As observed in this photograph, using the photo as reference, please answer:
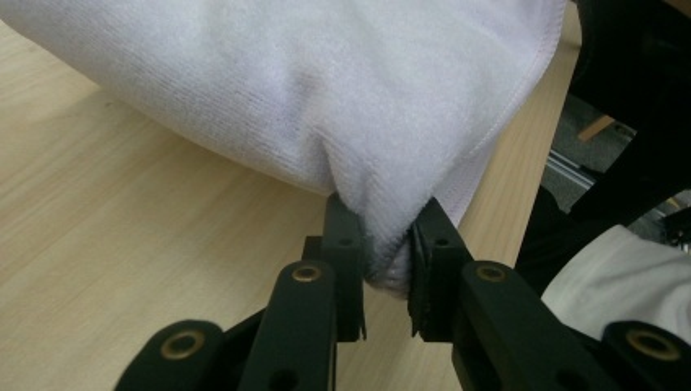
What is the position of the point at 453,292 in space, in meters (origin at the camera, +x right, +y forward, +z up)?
(0.024, 0.080, -0.022)

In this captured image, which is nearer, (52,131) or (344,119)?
(344,119)

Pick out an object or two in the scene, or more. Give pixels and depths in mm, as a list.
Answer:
- cloth (326, 105): 93 mm

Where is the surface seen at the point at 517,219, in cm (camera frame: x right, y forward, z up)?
(10.7, 22.0, -1.5)

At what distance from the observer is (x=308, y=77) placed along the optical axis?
9.7 cm

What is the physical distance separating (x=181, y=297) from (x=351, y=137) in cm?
11.2

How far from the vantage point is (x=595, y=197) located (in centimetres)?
44.4

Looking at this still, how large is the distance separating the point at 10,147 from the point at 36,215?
0.041 m

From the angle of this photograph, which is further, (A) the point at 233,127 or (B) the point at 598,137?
(B) the point at 598,137

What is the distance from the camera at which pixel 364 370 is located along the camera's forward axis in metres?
0.157

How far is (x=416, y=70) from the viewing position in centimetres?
10.5

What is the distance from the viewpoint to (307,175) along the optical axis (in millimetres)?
102

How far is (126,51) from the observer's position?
0.313ft

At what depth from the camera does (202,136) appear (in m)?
0.106

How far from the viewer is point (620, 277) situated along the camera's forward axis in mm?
277

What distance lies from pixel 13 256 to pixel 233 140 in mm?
120

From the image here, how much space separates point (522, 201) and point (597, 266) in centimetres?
12.0

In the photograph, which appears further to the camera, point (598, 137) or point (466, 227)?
point (598, 137)
